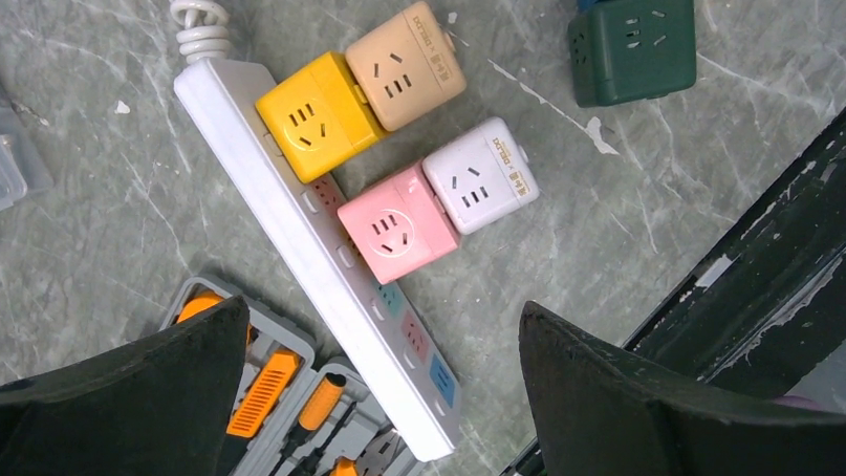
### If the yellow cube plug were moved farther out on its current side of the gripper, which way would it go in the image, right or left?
left

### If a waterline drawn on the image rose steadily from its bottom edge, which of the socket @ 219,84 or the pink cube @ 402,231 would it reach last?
the socket

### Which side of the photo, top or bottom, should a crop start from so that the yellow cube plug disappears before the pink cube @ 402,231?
top

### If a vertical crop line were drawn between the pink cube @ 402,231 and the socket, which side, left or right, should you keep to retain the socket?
left

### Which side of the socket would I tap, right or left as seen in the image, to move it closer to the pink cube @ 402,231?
left

